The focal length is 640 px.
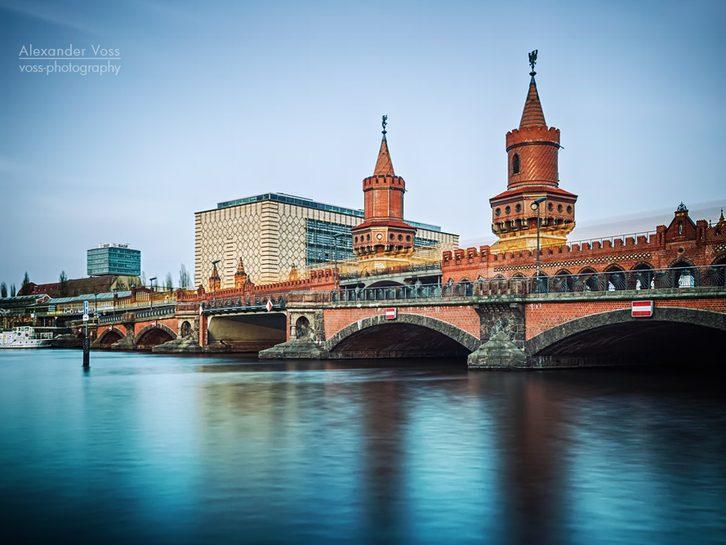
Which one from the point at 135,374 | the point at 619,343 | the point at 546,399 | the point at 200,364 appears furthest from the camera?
the point at 200,364

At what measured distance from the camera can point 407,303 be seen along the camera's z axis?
38912mm

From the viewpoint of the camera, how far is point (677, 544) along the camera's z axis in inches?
341

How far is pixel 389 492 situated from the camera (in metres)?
11.4

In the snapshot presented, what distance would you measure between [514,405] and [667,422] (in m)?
4.96

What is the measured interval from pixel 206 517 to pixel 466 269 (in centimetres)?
4779

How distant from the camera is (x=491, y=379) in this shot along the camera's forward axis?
1173 inches

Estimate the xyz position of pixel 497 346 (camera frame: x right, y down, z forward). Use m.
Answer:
(7.05, 3.84, 33.40)

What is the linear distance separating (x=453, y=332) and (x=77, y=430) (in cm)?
2173

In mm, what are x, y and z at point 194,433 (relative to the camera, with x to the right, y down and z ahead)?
(-4724, 4523, 18170)

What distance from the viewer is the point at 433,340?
48.8 metres

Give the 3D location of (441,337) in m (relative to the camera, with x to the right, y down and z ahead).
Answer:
(5.85, 4.81, 47.74)

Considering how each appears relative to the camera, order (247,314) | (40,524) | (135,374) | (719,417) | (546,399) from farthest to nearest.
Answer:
(247,314) > (135,374) > (546,399) > (719,417) > (40,524)

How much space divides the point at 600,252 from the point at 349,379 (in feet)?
78.1

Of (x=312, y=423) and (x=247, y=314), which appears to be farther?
(x=247, y=314)

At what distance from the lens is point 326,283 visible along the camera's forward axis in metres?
68.0

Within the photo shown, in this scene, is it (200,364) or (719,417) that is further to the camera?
(200,364)

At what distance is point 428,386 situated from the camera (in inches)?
1131

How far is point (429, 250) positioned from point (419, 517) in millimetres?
68000

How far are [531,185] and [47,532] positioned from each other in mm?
58305

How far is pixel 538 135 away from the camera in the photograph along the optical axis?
63584mm

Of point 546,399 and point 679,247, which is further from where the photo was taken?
point 679,247

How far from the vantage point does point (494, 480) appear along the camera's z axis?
12.3 meters
